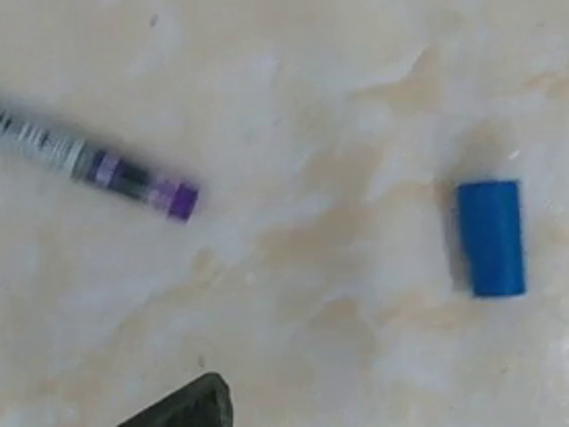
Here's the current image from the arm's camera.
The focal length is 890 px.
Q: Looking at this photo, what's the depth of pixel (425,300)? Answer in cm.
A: 23.9cm
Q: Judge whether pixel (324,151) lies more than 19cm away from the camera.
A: Yes
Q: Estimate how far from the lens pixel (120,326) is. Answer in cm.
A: 23.5cm
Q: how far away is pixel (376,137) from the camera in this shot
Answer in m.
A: 0.240m
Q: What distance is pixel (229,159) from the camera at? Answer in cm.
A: 23.8cm
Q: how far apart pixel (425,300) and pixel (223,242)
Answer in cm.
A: 5.5cm
